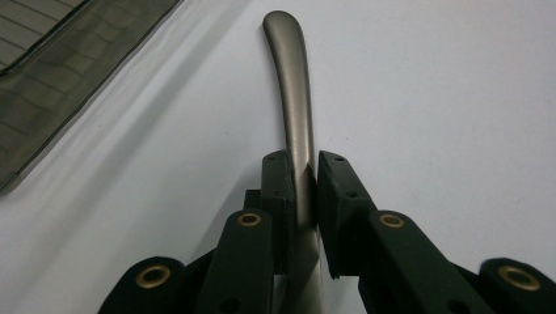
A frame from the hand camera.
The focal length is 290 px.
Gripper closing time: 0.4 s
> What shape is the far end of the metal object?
Rounded
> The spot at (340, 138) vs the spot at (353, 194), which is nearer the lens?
spot at (353, 194)
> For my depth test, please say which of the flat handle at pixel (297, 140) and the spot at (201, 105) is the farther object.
spot at (201, 105)
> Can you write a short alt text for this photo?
A black robotic gripper closes around a metal handle above a white surface, with a dark mesh-like item in the corner.
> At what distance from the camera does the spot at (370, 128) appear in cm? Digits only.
12.7
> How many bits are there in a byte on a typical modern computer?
Eight bits
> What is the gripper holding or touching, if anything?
It has a smooth, silvery-grey metal handle between its jaws.
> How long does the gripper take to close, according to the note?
0.4 s
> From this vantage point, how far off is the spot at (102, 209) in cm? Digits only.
10.9
